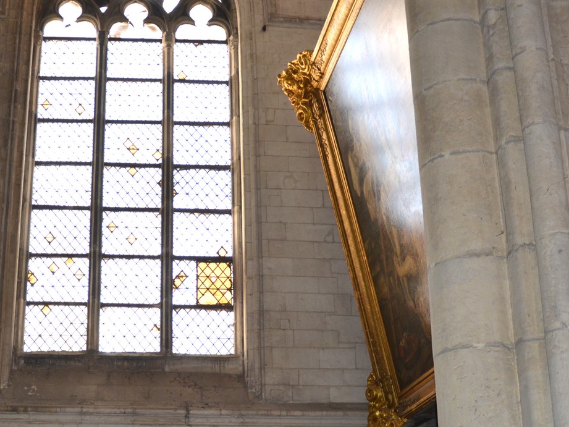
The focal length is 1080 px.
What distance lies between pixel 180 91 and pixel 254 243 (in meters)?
1.80

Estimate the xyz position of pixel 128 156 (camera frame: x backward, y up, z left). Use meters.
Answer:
(-9.81, 0.52, 1.43)

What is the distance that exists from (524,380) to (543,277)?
348 mm

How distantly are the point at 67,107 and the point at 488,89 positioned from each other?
6448 mm

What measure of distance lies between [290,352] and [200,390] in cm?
81

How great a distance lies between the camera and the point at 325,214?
376 inches

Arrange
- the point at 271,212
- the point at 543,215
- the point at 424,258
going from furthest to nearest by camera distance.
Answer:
the point at 271,212
the point at 424,258
the point at 543,215

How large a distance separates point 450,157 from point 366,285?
152 inches

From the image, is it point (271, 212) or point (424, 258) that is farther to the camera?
point (271, 212)

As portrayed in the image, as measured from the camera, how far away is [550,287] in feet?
12.0

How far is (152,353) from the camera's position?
9.04 metres

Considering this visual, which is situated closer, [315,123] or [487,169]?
[487,169]

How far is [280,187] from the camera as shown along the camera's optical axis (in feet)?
31.3

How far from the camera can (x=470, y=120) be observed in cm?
402

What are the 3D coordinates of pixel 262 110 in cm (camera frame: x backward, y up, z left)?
(-983, 93, 20)

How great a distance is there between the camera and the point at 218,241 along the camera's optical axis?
31.6 feet

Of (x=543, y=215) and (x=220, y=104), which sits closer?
(x=543, y=215)

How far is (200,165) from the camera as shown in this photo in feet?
32.4

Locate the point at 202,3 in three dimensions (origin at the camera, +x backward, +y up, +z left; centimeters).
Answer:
(-1052, 205, 80)

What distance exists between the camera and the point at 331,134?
26.1ft

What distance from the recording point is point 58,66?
10.1 metres

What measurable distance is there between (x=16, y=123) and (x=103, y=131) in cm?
81

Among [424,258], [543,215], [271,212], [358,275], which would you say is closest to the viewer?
[543,215]
